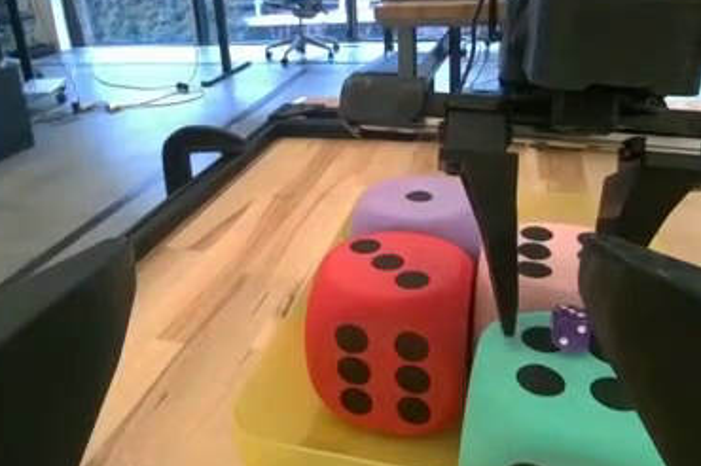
With a horizontal ruler's zero at the left edge of the photo, which has the larger reading, the red die at (389, 305) or the dice at (554, 429)? Return JSON.
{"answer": "the dice"}

Would tapping the purple die at (569, 319) from the left move it closer to the middle of the image? Return JSON.
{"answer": "no"}

After a horizontal flip of the picture, would the red die at (389, 305) sit further to the right or left than the pink die at (548, 245)? Return JSON.
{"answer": "right"}

Which side should I shove the dice at (554, 429) from, left or right, so it slides out of the frame across the closer side edge? Return JSON.
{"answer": "left"}

If the photo is trimmed a little at a time from the top, which of the red die at (389, 305) or the dice at (554, 429) gets cut off first? Return JSON.
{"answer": "the red die"}

